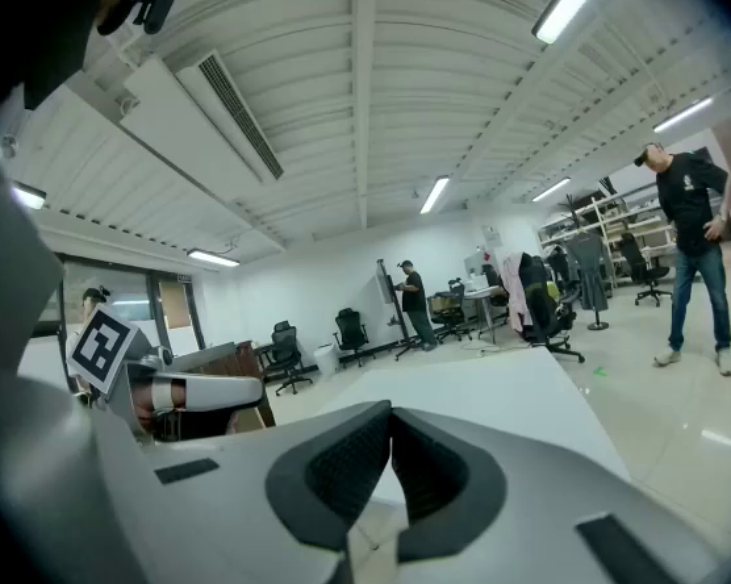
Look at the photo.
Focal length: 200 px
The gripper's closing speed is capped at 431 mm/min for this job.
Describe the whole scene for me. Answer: A gripper with dark padded fingers is held over a white table in a bright workspace with white walls and a ribbed white ceiling. Several black office chairs are spread around the room, and there are shelves on the right side. A few people are in view, including one standing on the right and one by a board near the back wall.
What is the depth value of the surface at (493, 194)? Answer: Seen from the camera, the surface at (493, 194) lies at a depth of 368 centimeters.
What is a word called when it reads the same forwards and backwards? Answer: A word that reads the same in both directions is called a palindrome.
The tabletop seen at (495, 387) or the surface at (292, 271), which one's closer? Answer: Between the surface at (292, 271) and the tabletop seen at (495, 387), the one closer to the camera is the tabletop seen at (495, 387).
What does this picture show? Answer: It shows a wide-angle view from a gripper above a white table in an office-like workshop with people and chairs in the background.
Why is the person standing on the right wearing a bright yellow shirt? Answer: The shirt is black, not yellow.
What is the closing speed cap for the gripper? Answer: 431 mm/min
